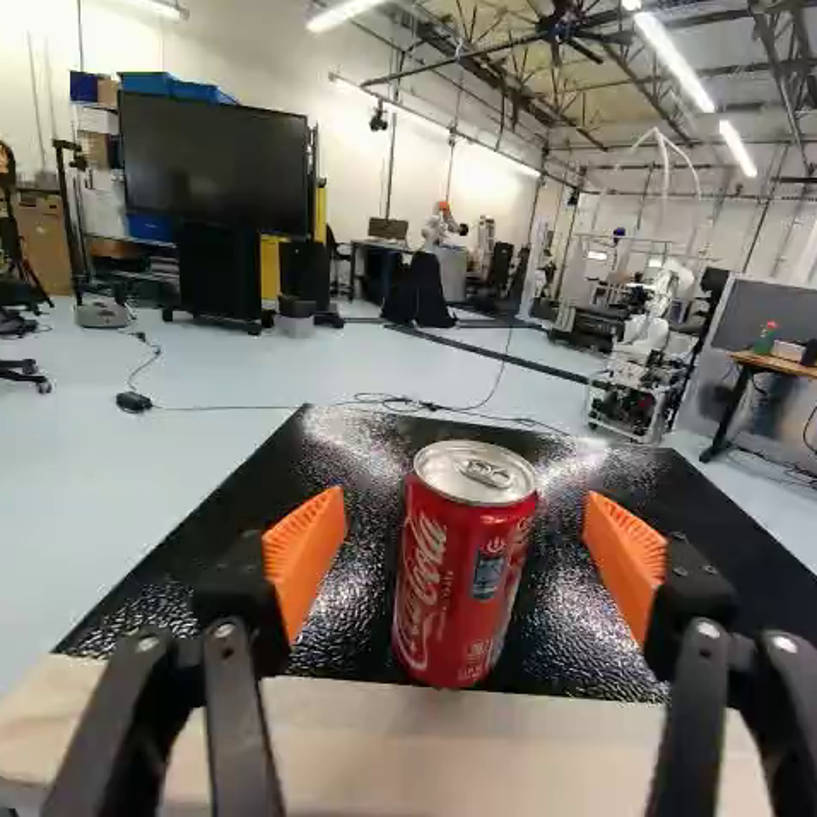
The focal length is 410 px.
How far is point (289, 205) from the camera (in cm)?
318.6
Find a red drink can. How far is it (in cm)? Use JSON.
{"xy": [469, 570], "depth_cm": 16.2}
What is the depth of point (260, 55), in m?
4.57
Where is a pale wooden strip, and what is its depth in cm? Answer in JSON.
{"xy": [470, 734], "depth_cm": 17.4}
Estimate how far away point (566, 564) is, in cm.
28.8
